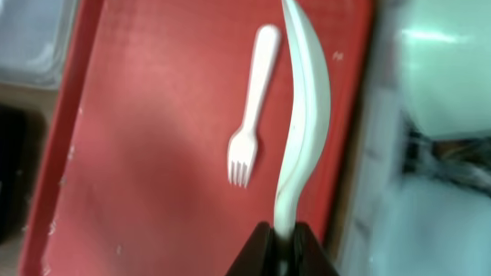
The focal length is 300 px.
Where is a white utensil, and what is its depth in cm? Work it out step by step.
Position in the image: (242, 153)
Endpoints: (235, 184), (269, 25)
Size in the image = √((269 − 235)² + (184 − 25)²) = 163 px
Physical size ≈ 15.9 cm
Distance from the camera = focal length × physical size ÷ size in the image = 300 × 15.9 ÷ 163 = 29.3 cm
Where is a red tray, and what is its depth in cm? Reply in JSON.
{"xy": [143, 221], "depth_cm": 30.4}
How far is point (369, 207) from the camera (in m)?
0.22
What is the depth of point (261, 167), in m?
0.29
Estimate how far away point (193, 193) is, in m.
0.30
